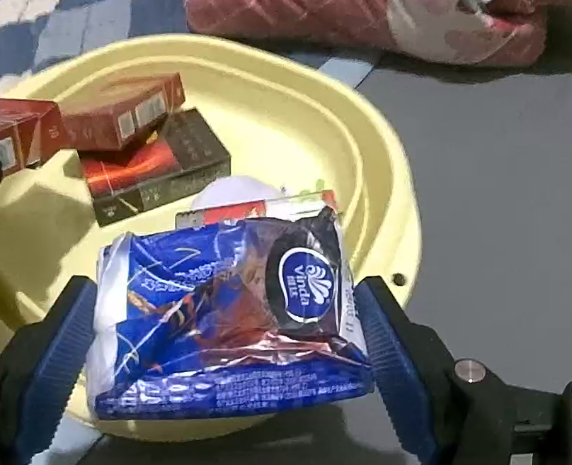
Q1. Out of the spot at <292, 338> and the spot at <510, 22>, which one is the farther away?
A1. The spot at <510, 22>.

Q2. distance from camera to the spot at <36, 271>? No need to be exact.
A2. 22 cm.

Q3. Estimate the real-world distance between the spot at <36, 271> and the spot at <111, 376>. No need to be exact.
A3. 16 cm.

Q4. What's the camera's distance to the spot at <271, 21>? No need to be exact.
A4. 35 cm.

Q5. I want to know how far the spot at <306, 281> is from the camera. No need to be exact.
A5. 11 cm.

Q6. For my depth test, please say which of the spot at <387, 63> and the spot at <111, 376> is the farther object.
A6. The spot at <387, 63>.

